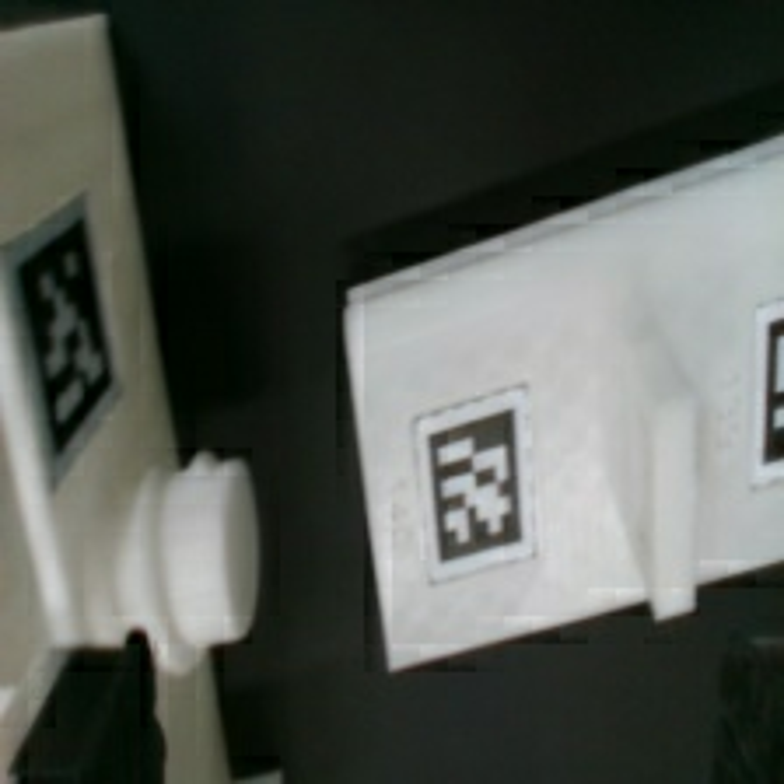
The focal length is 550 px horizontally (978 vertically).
The depth at the ribbed white knob is 10.6 cm.
The estimated width of the ribbed white knob is 1.9 cm.
